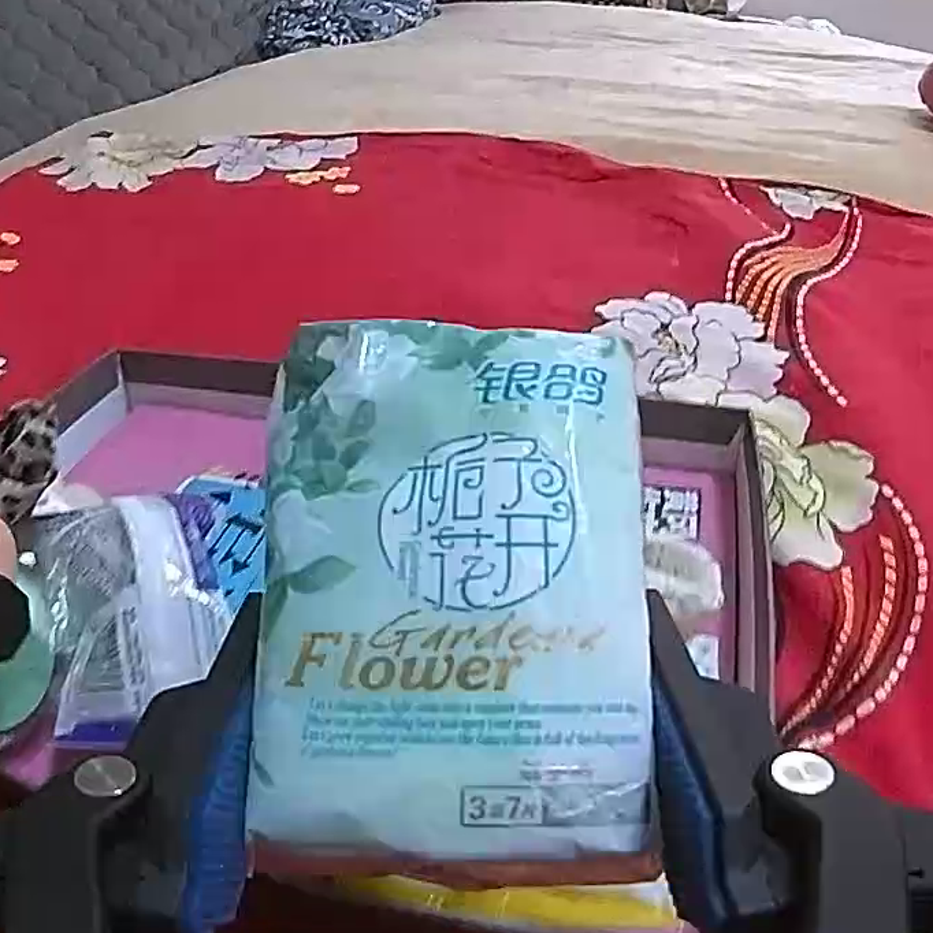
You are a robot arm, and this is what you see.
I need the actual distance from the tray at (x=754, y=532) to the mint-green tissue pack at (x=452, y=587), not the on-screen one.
approx 204 millimetres
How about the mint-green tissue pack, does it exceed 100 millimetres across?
No
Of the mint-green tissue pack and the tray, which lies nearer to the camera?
the mint-green tissue pack
